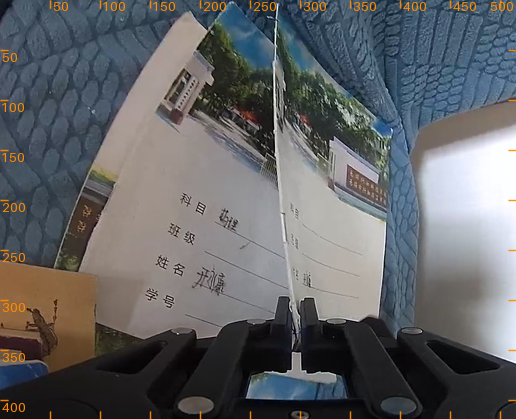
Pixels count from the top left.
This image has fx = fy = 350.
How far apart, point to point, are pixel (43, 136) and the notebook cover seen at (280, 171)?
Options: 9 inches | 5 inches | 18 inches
5 inches
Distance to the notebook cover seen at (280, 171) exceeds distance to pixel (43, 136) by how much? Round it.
3 inches
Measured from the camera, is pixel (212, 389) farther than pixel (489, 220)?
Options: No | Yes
No
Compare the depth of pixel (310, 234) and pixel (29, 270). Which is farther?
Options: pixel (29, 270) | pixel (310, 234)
pixel (310, 234)
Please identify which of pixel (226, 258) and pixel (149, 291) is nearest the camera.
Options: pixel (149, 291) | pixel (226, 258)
pixel (149, 291)
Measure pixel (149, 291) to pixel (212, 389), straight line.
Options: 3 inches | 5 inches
3 inches
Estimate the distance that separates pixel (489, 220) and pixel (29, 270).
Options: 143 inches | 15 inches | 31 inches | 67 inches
15 inches
